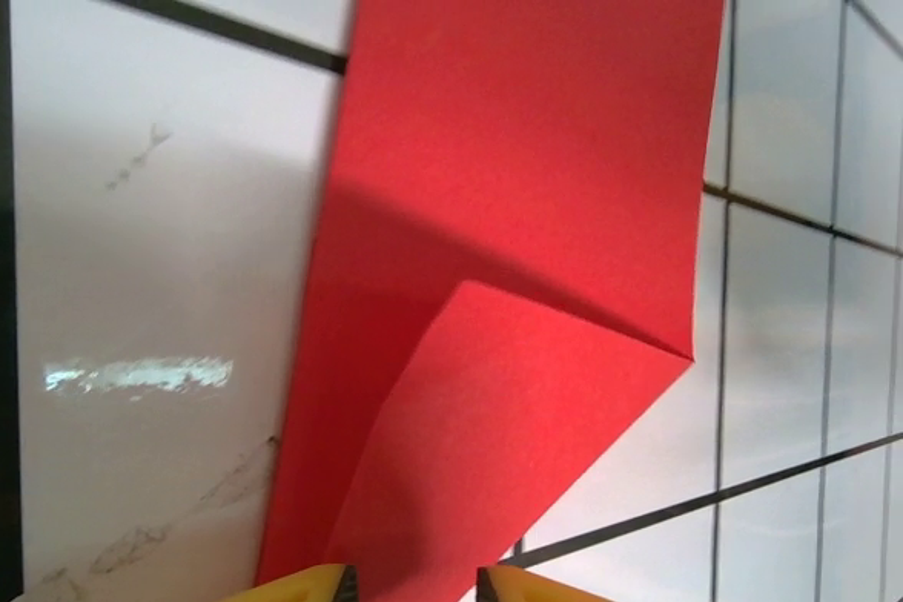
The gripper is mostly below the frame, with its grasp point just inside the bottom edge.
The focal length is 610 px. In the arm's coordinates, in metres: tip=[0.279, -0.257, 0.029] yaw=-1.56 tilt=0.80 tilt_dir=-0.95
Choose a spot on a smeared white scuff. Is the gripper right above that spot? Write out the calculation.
Smeared white scuff: pixel (163, 375)
Going straight down, the gripper lands at: (349, 561)
Offset right in the image: about -0.030 m
Offset up in the image: about 0.033 m
Image right, in the arm's axes = (cos(yaw), sin(yaw)) = (cos(-1.56), sin(-1.56)) = (0.011, -1.000)
Image up, in the arm's axes = (-sin(yaw), cos(yaw)) = (1.000, 0.011)
Move = offset right * image right + offset up * image up = -0.030 * (0.011, -1.000) + 0.033 * (1.000, 0.011) = (0.033, 0.030) m
Goal = tip + move = (0.279, -0.257) + (0.033, 0.030) = (0.312, -0.227) m
Length of the move = sqrt(0.033^2 + 0.030^2) = 0.045 m
Lined up (within 0.02 m)? 0.045 >= 0.02, so no
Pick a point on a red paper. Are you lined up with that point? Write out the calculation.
Red paper: pixel (498, 238)
Going straight down, the gripper lands at: (349, 561)
Offset right in the image: about 0.037 m
Offset up in the image: about 0.061 m
Image right, in the arm's axes = (cos(yaw), sin(yaw)) = (cos(-1.56), sin(-1.56)) = (0.011, -1.000)
Image up, in the arm's axes = (-sin(yaw), cos(yaw)) = (1.000, 0.011)
Move = offset right * image right + offset up * image up = 0.037 * (0.011, -1.000) + 0.061 * (1.000, 0.011) = (0.061, -0.036) m
Goal = tip + move = (0.279, -0.257) + (0.061, -0.036) = (0.340, -0.293) m
Length of the move = sqrt(0.061^2 + (-0.036)^2) = 0.071 m
Lined up (within 0.02 m)? 0.071 >= 0.02, so no
